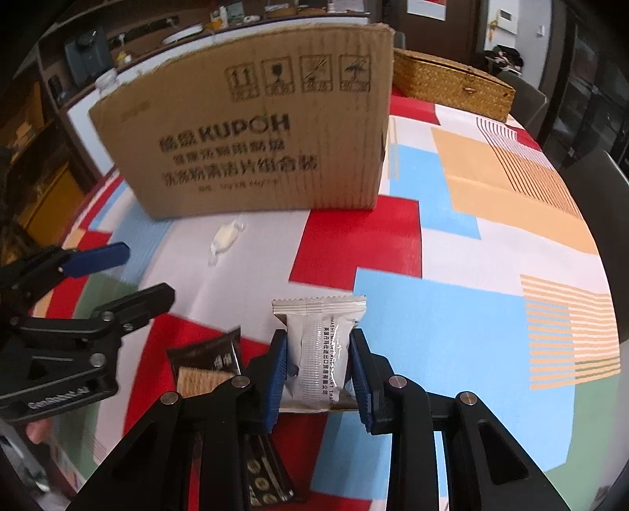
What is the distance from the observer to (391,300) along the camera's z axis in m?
0.162

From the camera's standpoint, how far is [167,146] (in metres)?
0.139

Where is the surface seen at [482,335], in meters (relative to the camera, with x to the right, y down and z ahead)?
(0.118, 0.047, 0.142)

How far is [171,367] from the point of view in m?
0.141

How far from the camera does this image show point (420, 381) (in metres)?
0.132

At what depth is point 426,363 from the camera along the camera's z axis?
5.41 inches

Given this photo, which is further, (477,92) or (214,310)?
(477,92)

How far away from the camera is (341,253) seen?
0.184 metres

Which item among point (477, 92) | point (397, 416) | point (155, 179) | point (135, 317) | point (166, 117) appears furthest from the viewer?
point (477, 92)

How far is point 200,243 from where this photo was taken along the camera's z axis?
20.1 centimetres

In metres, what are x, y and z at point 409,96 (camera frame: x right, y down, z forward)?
(0.179, -0.343, 0.360)

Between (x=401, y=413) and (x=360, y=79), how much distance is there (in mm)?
156

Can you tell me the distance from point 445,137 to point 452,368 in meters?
0.310

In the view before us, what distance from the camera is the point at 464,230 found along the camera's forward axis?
189 millimetres

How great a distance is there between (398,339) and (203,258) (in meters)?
0.167

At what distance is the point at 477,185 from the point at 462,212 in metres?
0.063

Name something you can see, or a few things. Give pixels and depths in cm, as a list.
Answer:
- black cracker packet [208, 367]: 13.1 cm
- round patterned table [471, 219]: 19.6 cm
- woven basket [451, 84]: 30.8 cm
- silver snack packet [320, 346]: 10.7 cm
